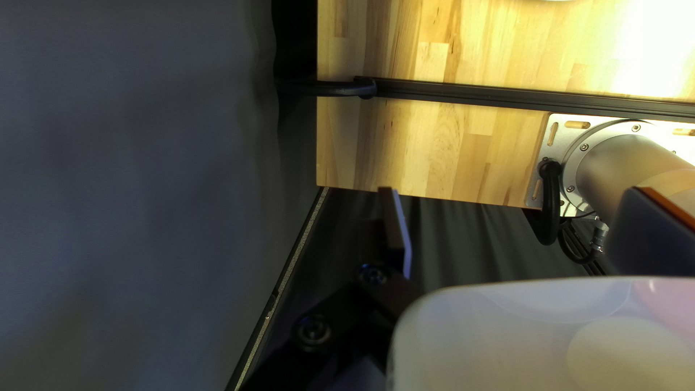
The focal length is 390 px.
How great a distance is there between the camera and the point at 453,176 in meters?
0.515

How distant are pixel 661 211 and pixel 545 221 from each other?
40.4cm

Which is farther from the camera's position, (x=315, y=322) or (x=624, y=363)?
(x=315, y=322)

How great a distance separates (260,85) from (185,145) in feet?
0.615

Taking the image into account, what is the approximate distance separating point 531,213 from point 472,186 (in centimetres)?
9.6

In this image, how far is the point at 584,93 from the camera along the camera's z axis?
44.5cm

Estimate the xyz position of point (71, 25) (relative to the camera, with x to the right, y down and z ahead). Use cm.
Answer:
(-18.7, -12.1, 26.2)

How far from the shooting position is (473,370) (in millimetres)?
64

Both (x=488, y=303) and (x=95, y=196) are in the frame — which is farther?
(x=95, y=196)

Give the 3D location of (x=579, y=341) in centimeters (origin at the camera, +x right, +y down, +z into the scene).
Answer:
(4.0, 2.4, 6.6)

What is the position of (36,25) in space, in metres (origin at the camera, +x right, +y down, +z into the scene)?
(-0.192, -0.111, 0.239)

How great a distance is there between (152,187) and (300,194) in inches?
16.86

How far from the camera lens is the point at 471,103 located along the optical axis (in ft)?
1.508

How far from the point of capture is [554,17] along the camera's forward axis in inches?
16.32

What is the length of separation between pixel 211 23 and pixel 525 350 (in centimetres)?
45.0

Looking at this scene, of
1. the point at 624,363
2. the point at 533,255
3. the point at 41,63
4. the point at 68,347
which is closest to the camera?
the point at 624,363

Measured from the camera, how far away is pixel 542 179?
0.492m

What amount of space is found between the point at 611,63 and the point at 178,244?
512 mm

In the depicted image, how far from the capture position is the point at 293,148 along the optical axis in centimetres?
69.9

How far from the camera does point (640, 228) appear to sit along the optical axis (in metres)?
0.132

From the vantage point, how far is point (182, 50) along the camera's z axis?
0.377 metres

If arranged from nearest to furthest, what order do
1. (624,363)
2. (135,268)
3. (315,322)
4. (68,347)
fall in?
(624,363) → (315,322) → (68,347) → (135,268)
